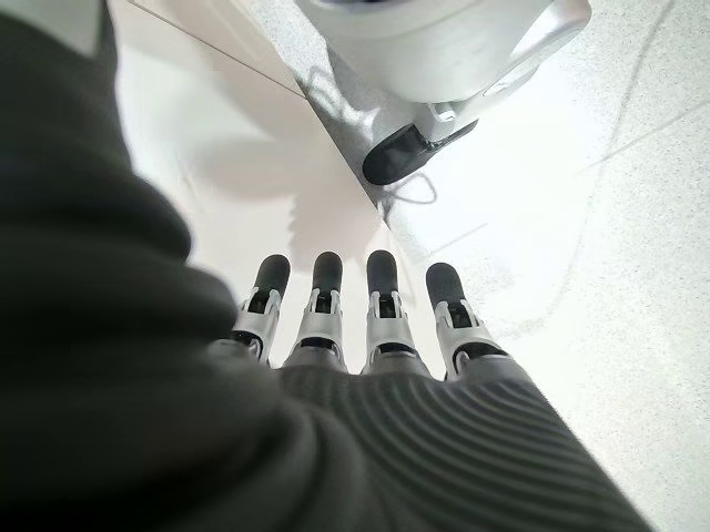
[request] Pixel [534, 246] closer than 110 cm to the lens?
[reply] Yep
[request] What's the camera depth reading for pixel [569, 246]? [centimetres] Just the number.
[reply] 50
[request] Give me the depth of pixel [670, 392]. [centimetres] Just the number.
[reply] 49
[request] How far does the camera sit from pixel [591, 277]? [centimetres] Just the number.
[reply] 50
